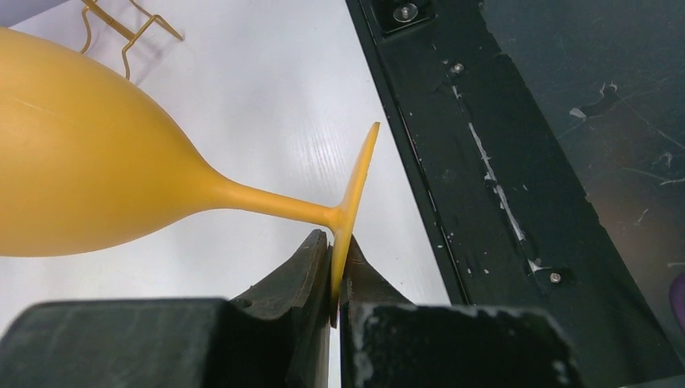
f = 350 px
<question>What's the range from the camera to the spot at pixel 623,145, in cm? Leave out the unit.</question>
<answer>32.7</answer>
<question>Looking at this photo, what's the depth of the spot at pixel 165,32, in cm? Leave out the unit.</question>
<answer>53.8</answer>
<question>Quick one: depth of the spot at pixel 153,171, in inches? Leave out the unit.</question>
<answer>4.3</answer>
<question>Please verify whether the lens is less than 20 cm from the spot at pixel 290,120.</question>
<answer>no</answer>
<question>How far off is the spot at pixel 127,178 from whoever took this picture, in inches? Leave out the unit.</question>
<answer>4.1</answer>
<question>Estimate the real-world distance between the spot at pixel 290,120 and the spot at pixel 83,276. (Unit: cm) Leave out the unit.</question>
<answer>31.6</answer>
